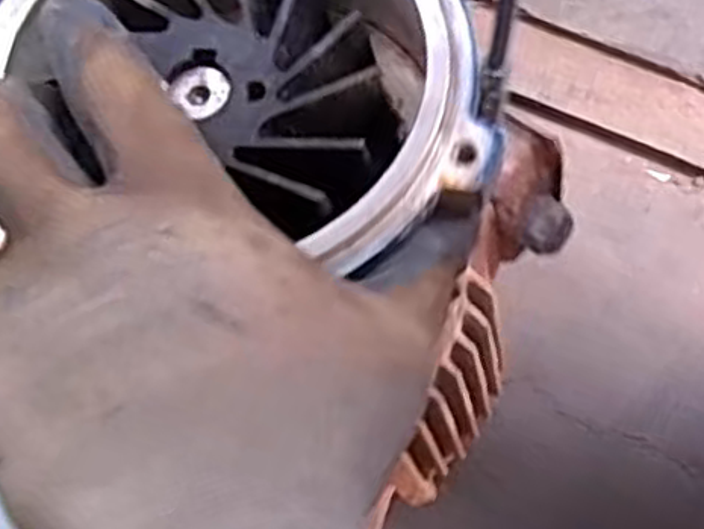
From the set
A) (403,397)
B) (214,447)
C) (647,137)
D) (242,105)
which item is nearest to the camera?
(214,447)

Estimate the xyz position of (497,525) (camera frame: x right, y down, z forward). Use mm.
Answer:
(102, 184, 667)

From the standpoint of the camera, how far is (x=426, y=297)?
0.288 m

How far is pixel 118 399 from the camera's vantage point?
249 mm

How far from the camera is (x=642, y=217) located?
0.742 m

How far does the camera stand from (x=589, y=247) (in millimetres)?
737

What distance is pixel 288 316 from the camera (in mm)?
258

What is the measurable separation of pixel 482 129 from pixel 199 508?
0.463 feet

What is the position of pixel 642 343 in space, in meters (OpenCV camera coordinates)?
(0.219, 0.059, 0.703)

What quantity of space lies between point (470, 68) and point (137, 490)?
161 millimetres

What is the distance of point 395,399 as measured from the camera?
26.3cm

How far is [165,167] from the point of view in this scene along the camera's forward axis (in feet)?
0.882

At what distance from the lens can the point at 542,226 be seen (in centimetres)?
49.8

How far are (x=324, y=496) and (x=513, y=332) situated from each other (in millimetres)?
494

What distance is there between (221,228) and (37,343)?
0.055 metres

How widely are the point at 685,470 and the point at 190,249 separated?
0.512 metres

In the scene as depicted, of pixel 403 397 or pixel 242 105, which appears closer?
pixel 403 397

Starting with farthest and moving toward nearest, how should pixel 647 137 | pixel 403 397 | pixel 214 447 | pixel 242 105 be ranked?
pixel 647 137 → pixel 242 105 → pixel 403 397 → pixel 214 447

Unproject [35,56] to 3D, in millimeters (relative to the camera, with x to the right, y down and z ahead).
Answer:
(-91, -60, 308)

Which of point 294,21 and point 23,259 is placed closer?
point 23,259

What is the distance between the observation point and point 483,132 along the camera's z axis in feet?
0.979

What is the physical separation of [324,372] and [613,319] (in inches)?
19.70

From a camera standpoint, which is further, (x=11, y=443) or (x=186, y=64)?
(x=186, y=64)
